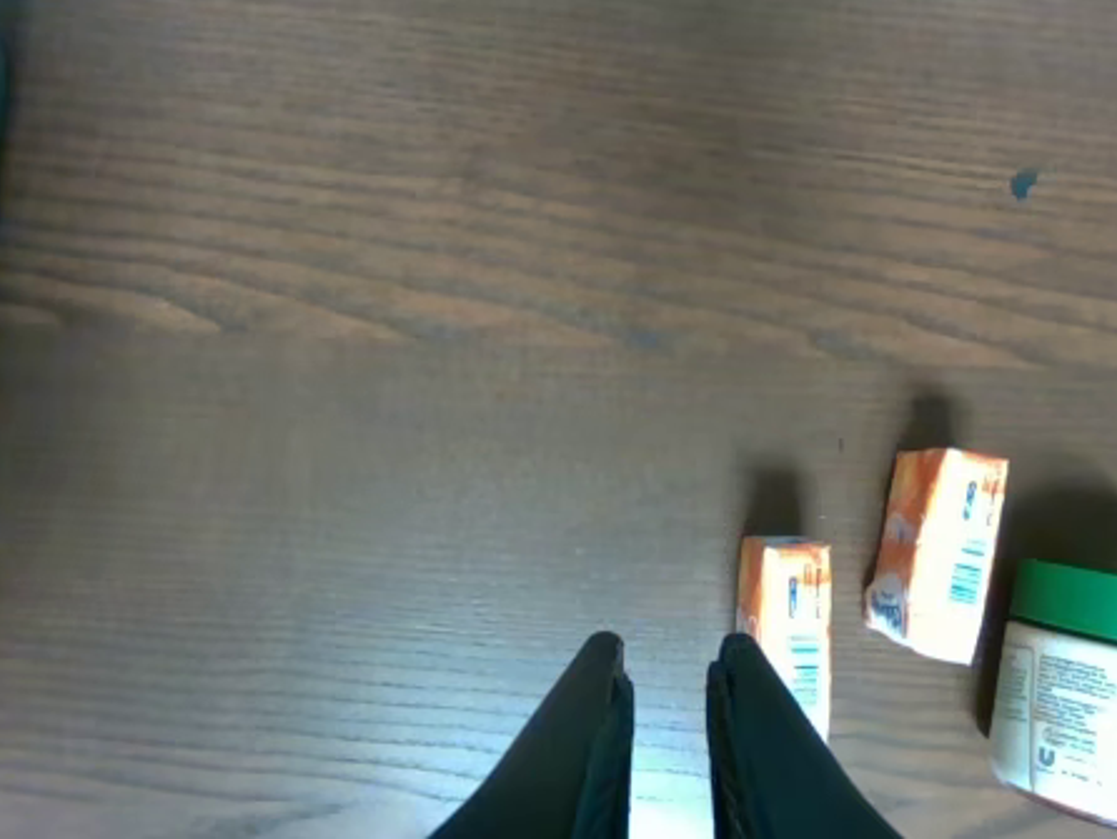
The orange pack at pixel <947, 484> is approximately 42 millimeters in width.
From where the picture was taken, the orange pack at pixel <947, 484> is about 293 millimeters away.
In real life, the orange pack at pixel <947, 484> is about 71 millimeters long.
